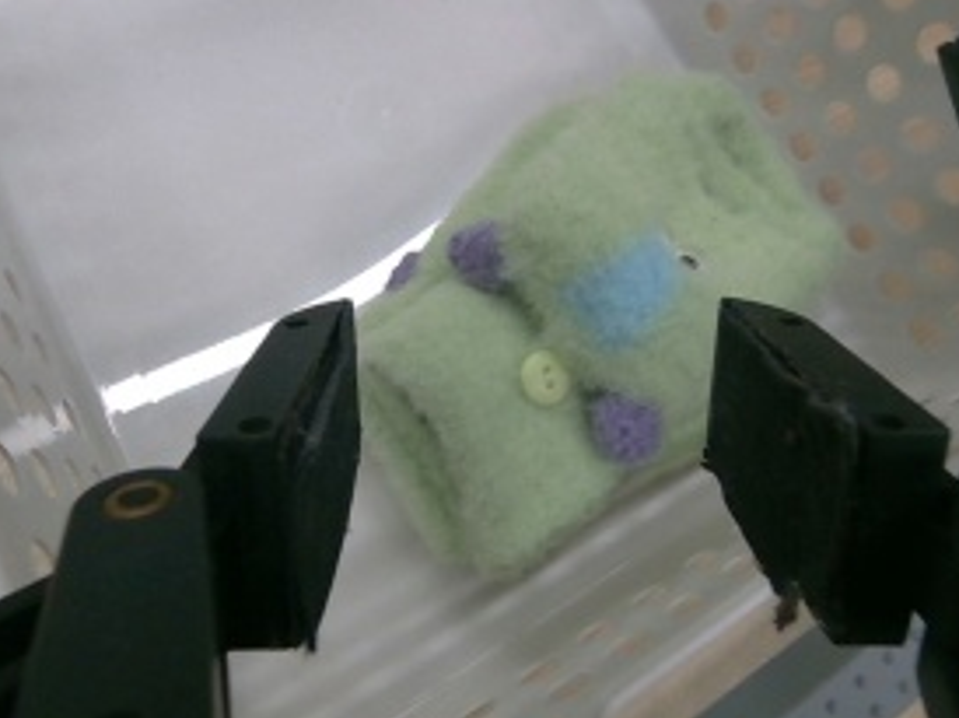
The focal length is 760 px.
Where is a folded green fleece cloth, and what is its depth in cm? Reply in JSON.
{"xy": [579, 359], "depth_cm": 15.7}
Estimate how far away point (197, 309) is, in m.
0.182
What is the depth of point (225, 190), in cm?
19.2
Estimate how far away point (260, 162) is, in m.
0.196
